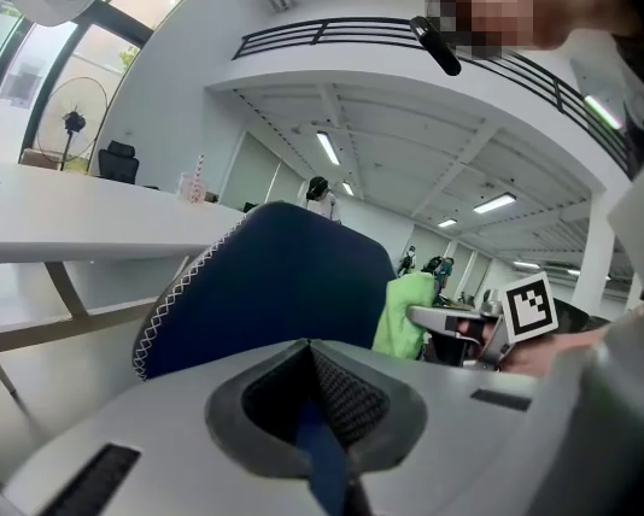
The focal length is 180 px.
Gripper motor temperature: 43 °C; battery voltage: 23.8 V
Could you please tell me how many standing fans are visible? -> There is one standing fan visible.
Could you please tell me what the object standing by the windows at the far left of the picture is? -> It is a round fan on a stand.
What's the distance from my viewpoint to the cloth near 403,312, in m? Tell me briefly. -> Around 0.267 m.
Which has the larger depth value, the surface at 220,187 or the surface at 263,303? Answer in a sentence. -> The farther one is the surface at 220,187.
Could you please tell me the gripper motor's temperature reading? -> The gripper motor temperature reads 43 °C.
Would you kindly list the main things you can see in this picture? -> I can see a dark blue padded object with light stitching, a green cloth, a gripper with a black and white marker, a white table, an office chair, a fan, a balcony railing, ceiling lights and some people.
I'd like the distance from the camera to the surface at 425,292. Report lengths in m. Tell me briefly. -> About 0.258 m.
